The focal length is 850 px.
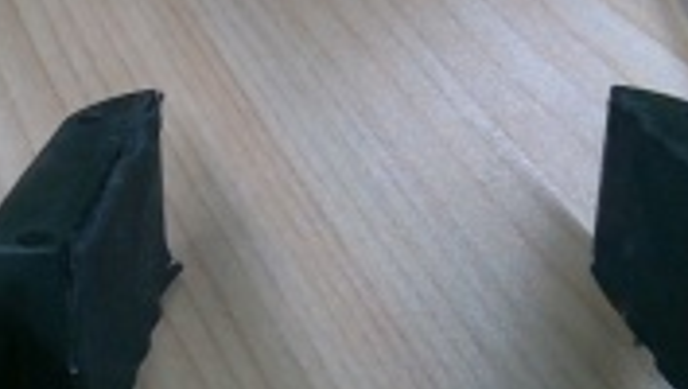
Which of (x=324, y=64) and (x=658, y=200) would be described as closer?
(x=658, y=200)

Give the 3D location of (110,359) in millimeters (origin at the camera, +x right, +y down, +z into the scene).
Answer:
(-19, 13, 71)

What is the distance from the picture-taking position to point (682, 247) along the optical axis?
0.253ft

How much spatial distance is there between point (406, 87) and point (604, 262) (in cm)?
3.6

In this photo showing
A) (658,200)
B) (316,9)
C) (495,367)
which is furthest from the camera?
(316,9)

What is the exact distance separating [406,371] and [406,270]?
0.041 ft

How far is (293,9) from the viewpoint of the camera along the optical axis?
124 mm

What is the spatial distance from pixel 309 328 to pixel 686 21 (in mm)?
72

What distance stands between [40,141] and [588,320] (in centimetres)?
7.5

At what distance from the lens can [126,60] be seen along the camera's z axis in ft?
0.39

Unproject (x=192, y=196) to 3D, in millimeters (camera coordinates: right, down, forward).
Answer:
(-20, 0, 112)

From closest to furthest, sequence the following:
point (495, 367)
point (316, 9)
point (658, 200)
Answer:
point (658, 200), point (495, 367), point (316, 9)

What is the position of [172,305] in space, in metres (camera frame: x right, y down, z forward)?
(-0.021, 0.013, 0.105)

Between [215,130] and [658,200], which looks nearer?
[658,200]

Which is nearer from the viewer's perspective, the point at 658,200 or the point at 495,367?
the point at 658,200

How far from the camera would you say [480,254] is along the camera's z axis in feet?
0.36

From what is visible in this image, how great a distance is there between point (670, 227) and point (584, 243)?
3.2cm

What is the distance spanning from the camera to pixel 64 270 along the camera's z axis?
61 millimetres

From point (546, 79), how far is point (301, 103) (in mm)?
35

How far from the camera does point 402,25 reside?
0.12m

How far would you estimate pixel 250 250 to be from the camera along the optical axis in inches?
4.28

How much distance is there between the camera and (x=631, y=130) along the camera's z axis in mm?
84

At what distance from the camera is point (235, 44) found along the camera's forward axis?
0.12m
